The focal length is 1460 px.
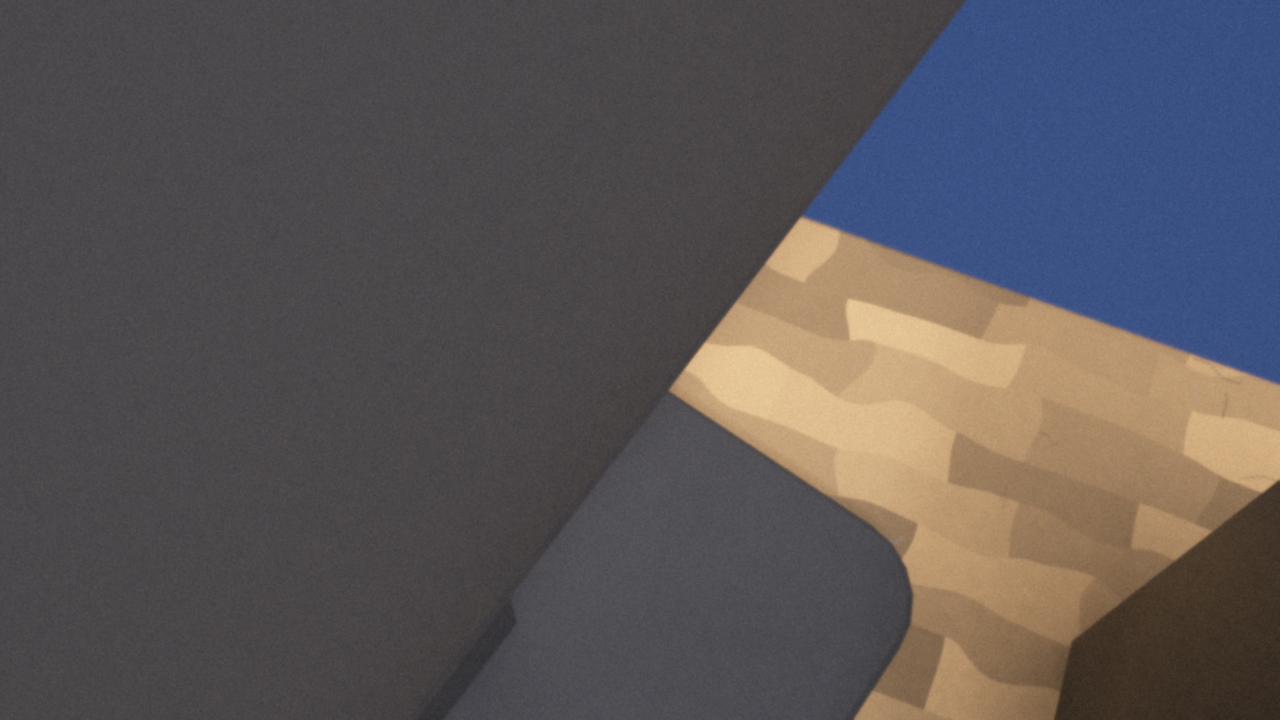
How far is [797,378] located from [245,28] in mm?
337

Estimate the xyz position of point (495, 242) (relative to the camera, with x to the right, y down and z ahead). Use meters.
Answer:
(-0.020, -0.016, 0.200)

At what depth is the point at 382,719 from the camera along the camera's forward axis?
11.64 inches

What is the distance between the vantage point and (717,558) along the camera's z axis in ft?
1.362

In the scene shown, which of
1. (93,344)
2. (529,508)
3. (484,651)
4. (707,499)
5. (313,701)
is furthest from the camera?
(707,499)

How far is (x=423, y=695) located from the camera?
31.4cm

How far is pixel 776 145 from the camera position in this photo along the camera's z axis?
12.07 inches

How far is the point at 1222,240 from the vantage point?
119.1 cm

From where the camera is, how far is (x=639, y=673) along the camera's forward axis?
1.319 feet

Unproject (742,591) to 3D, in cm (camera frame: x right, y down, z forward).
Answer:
(2.9, 6.5, 41.1)

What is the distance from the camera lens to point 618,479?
0.424 metres

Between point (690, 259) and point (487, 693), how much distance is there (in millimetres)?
159

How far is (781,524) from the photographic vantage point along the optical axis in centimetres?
41.9

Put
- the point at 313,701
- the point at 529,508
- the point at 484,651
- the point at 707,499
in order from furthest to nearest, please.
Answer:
the point at 707,499 > the point at 484,651 > the point at 529,508 > the point at 313,701

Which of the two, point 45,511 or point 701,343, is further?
point 701,343

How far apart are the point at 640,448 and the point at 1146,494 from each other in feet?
0.496

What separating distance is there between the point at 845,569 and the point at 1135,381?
113 mm

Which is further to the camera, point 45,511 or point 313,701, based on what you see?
point 313,701

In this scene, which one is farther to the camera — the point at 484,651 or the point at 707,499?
the point at 707,499

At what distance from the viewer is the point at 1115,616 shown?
377 mm

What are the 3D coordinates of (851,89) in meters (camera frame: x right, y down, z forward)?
(0.049, -0.063, 0.338)

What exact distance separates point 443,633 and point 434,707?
87 millimetres

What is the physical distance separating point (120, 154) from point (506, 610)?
0.281 meters
